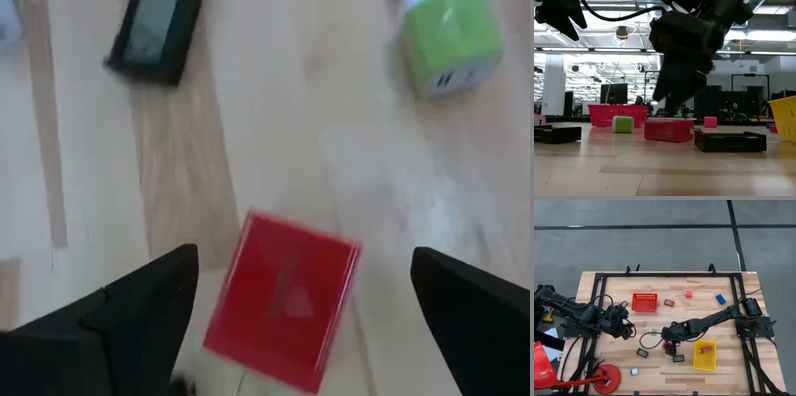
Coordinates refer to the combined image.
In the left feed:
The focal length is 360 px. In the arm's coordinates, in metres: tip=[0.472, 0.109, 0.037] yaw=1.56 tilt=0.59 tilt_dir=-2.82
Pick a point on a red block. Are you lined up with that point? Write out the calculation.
Red block: at (282, 297)
Going straight down, the gripper lands at: (315, 262)
Gap right in the image ≈ -0.012 m
Gap up in the image ≈ -0.012 m
Image right, in the arm's axes = (cos(yaw), sin(yaw)) = (cos(1.56), sin(1.56)) = (0.011, 1.000)
Image up, in the arm's axes = (-sin(yaw), cos(yaw)) = (-1.000, 0.011)
Move = gap right · image right + gap up · image up = -0.012 · (0.011, 1.000) + (-0.012) · (-1.000, 0.011) = (0.012, -0.012) m
Goal = tip + move = (0.472, 0.109) + (0.012, -0.012) = (0.484, 0.097) m
Distance to move = √(0.012² + (-0.012)²) = 0.017 m
Lined up (within 0.02 m)? 0.017 < 0.02, so yes
